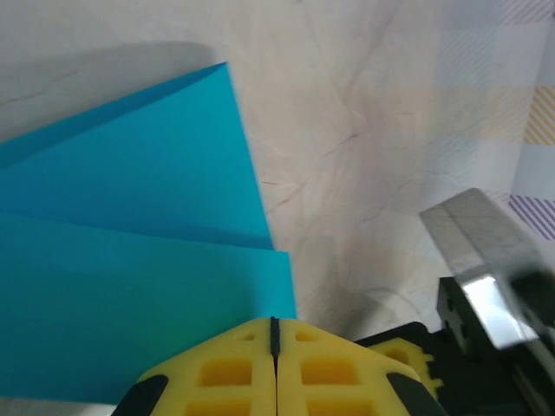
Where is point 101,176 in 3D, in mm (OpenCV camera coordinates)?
(-34, -6, 67)

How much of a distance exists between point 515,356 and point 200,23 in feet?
0.54

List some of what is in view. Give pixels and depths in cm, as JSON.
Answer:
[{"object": "paper", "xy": [131, 217], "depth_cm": 7.3}]

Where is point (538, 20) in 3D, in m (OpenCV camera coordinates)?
(0.297, -0.211, 0.378)

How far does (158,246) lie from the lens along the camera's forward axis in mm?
76

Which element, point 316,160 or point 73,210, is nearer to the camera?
point 73,210

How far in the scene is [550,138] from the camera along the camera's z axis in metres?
0.51

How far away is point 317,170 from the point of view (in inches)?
5.07

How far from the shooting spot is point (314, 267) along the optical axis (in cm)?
14.3

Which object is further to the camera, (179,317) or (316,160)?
(316,160)

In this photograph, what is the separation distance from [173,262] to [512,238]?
3.79 inches

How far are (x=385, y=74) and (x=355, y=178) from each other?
0.157 ft

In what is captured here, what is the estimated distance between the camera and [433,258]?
0.28 meters

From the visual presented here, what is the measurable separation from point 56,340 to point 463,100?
273 millimetres

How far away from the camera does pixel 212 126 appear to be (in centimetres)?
8.5

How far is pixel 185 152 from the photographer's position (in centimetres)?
8.0

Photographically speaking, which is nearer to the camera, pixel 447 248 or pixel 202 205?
pixel 202 205

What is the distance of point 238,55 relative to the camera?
0.09m
